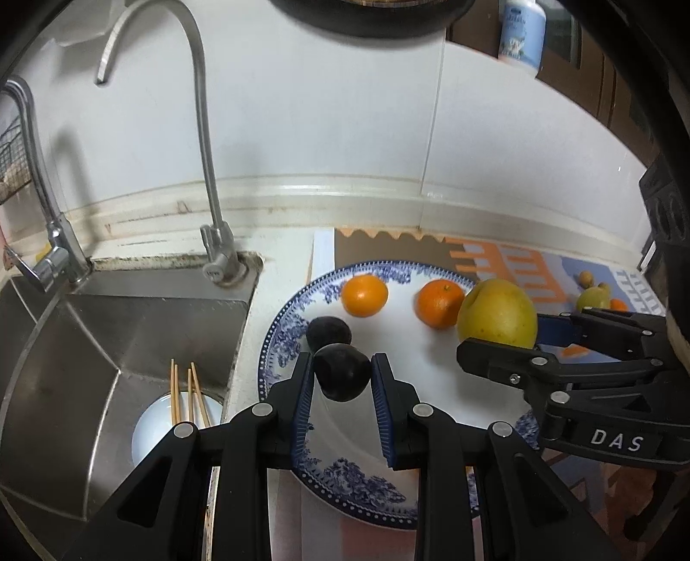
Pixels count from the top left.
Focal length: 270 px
To grasp the dark fruit at (341, 369), the gripper must open about 2.4 centimetres.
